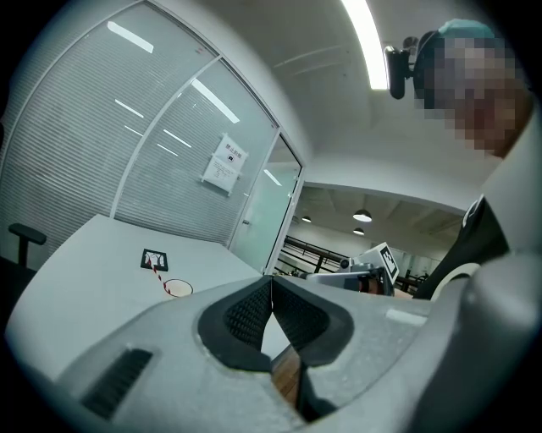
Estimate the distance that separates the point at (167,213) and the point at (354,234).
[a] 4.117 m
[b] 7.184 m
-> b
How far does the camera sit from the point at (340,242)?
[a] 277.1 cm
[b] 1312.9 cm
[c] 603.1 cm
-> c
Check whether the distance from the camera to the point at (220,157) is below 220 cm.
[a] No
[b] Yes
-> b
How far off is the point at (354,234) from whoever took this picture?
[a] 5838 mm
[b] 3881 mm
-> a
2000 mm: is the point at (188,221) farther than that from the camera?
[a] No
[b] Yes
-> a
